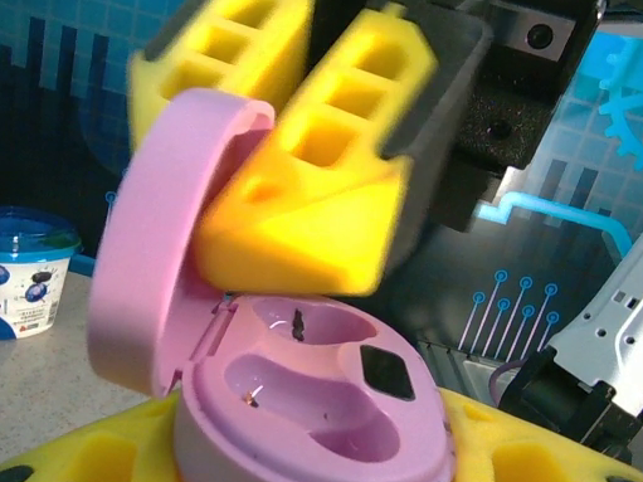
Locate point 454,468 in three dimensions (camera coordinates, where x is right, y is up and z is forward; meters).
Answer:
(0.017, -0.029, 0.062)

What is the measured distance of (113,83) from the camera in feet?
2.100

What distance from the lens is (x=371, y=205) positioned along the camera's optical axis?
85mm

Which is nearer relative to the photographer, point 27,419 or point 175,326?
point 175,326

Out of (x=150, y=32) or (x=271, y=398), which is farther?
(x=150, y=32)

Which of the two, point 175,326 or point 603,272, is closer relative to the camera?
point 175,326

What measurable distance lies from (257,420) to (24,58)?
2.443ft

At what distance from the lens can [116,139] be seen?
25.97 inches

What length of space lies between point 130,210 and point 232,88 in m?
0.039

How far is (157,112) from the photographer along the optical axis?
9.1cm

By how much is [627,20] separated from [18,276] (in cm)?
48.6

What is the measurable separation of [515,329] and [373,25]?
0.683 metres

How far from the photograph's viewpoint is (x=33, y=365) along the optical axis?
17.46 inches

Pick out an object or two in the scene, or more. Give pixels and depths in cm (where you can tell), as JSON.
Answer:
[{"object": "small tub", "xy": [23, 269], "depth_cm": 44.0}, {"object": "hinged lid", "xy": [146, 254], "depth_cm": 6.3}, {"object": "pink charging case", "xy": [322, 443]}]

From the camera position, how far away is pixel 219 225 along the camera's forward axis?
8.0 centimetres

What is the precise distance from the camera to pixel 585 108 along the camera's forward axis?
0.626m

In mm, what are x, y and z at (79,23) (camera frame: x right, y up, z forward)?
(-313, 282, 621)

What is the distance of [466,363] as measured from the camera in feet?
2.244
